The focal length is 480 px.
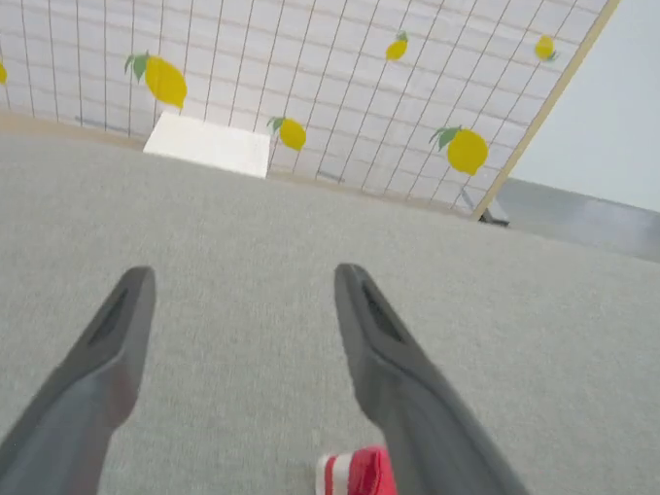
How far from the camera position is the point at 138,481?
0.210 metres

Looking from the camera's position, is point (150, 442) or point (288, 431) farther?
point (288, 431)

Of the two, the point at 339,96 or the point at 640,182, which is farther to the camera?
the point at 640,182

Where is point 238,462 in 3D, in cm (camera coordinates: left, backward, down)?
(4.5, -23.2, 10.8)

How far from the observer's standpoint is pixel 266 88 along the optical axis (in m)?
0.874

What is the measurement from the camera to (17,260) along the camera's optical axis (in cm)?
28.1

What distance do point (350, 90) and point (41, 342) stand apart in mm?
757

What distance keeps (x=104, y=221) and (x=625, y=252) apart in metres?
1.283

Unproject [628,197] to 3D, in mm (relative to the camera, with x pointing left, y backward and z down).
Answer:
(-726, -1331, -124)

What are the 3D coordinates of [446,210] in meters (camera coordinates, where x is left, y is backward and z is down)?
(-0.239, -1.074, -0.080)

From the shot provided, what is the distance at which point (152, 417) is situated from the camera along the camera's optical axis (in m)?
0.233

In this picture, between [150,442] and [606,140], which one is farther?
[606,140]

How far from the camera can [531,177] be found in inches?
50.08

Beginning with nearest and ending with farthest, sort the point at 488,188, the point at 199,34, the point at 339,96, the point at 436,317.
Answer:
the point at 436,317, the point at 199,34, the point at 339,96, the point at 488,188

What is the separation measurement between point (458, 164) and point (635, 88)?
444 millimetres

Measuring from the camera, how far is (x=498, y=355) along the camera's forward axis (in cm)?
34.7

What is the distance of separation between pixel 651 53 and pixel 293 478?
1.190m

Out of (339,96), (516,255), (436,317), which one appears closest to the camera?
(436,317)

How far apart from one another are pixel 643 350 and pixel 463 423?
401 mm

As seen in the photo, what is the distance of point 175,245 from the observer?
0.330 metres

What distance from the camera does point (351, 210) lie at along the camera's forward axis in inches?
17.38

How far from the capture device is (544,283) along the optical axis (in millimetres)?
438

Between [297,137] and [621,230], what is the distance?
3.016 feet
